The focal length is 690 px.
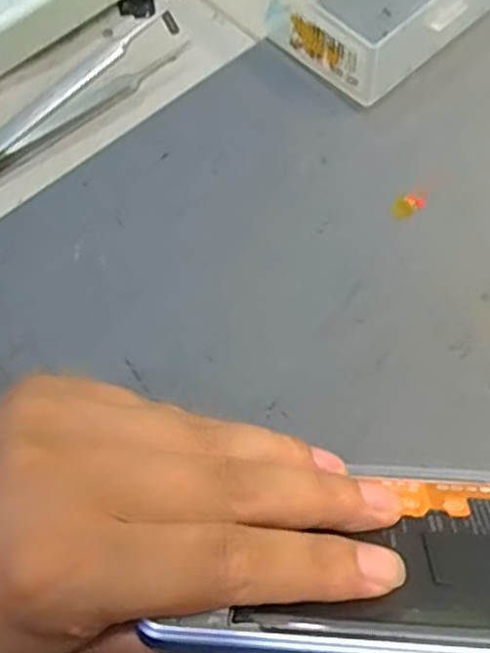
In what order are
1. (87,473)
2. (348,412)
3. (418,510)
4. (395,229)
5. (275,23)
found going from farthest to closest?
(275,23) → (395,229) → (348,412) → (418,510) → (87,473)

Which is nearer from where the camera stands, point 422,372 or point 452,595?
point 452,595

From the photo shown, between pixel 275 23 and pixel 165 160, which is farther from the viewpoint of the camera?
pixel 275 23

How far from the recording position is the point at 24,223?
266mm

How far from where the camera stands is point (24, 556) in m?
0.147

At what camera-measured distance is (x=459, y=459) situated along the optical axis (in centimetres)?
21.6

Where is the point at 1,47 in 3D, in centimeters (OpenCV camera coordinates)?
(-9.6, -10.9, 28.9)

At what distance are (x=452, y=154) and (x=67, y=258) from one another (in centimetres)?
14.8

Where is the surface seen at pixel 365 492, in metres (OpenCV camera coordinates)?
(0.033, 0.045, 0.183)

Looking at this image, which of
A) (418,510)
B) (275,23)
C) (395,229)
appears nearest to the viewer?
(418,510)

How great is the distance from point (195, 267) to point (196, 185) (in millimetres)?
35

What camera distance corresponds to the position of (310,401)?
0.230 meters

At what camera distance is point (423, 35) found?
0.270 meters

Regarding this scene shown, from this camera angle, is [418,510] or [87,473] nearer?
[87,473]

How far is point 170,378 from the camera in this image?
23.3 cm

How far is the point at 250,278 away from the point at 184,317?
27 mm

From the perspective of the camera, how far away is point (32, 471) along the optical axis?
0.158 meters

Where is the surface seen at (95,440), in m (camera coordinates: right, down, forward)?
(-0.037, 0.028, 0.169)

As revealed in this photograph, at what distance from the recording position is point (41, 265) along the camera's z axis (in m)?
0.255

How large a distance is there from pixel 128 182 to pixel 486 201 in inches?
5.23

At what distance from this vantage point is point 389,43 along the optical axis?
25.9cm

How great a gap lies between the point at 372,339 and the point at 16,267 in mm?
130

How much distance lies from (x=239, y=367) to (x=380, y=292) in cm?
5.6
